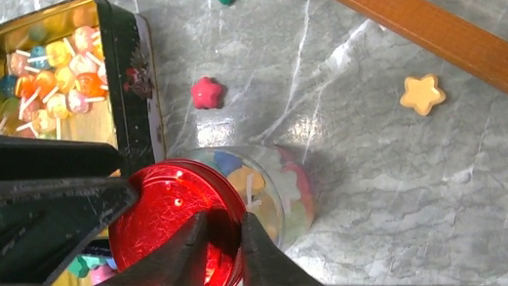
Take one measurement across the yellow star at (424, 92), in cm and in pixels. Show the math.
Actual span ≈ 2.2 cm
Opposite edges: (419, 113), (429, 74)
Span in pixels = sqrt((429 - 419)^2 + (113 - 74)^2) = 40 px
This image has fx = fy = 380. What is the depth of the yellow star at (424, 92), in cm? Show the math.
Depth = focal length * actual span / span in pixels = 380 * 2.2 / 40 = 20.9 cm
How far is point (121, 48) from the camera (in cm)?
27.1
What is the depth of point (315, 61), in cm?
25.5
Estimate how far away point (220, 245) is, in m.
0.149
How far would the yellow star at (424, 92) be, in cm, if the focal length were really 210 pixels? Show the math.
Depth = focal length * actual span / span in pixels = 210 * 2.2 / 40 = 11.6 cm
